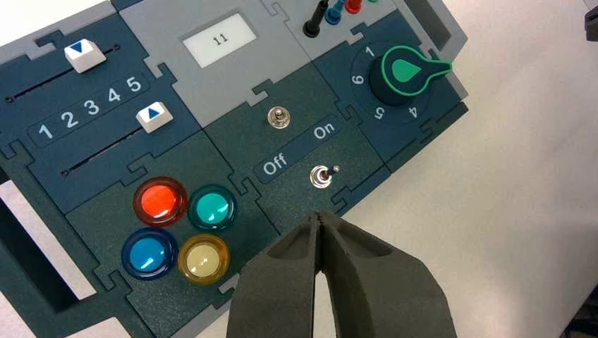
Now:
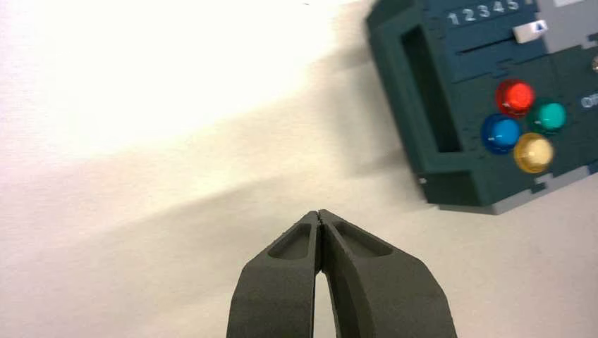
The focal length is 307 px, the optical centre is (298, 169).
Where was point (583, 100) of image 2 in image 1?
[265, 166]
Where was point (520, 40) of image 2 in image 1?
[146, 130]
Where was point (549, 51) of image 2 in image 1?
[203, 123]
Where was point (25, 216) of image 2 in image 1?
out of view
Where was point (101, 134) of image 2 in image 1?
out of view
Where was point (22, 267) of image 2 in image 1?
out of view
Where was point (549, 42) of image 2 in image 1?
[197, 115]
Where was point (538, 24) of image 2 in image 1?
[150, 110]
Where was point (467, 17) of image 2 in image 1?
[69, 123]
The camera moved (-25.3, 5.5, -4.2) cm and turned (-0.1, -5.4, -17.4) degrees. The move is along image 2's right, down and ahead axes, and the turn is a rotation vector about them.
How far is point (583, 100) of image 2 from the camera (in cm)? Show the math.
In image 1: (265, 166)
Lens distortion: small
Without the rotation = (265, 166) rotated by (0.1, 5.4, 17.4) degrees = (296, 160)
Disparity in x = 296 - 583 = -287 px
Pixels from centre = 296 - 298 = -2 px
Depth = (focal length × move right - pixels from centre × move ahead) / disparity = (307 × (-25.3) - (-2) × (-4.2)) / (-287) = (-7767.1 - 8.4) / (-287) = -7775.5 / (-287) = 27.1 cm
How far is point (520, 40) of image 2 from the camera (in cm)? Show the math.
In image 1: (146, 130)
Lens distortion: small
Without the rotation = (146, 130) rotated by (0.1, 5.4, 17.4) degrees = (198, 93)
Disparity in x = 198 - 520 = -322 px
Pixels from centre = 198 - 298 = -100 px
Depth = (focal length × move right - pixels from centre × move ahead) / disparity = (307 × (-25.3) - (-100) × (-4.2)) / (-322) = (-7767.1 - 420) / (-322) = -8187.1 / (-322) = 25.4 cm
